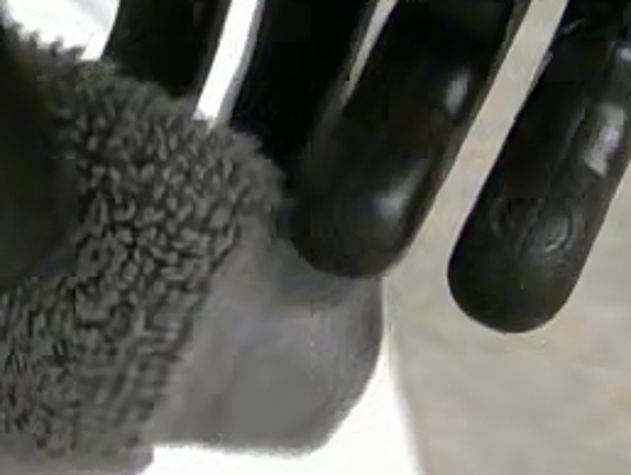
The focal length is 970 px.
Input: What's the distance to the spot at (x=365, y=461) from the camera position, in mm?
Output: 581
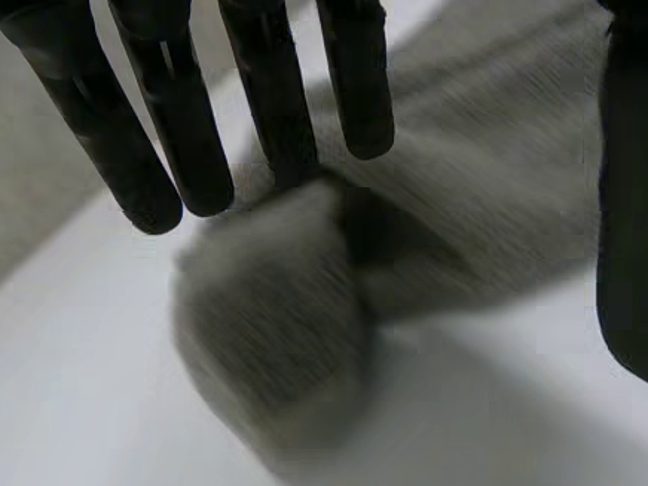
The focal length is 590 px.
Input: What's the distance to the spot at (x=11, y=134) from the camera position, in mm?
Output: 607
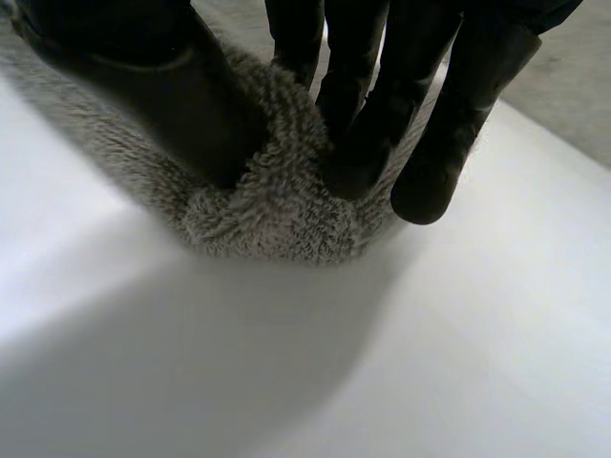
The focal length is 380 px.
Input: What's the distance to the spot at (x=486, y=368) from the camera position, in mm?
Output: 140
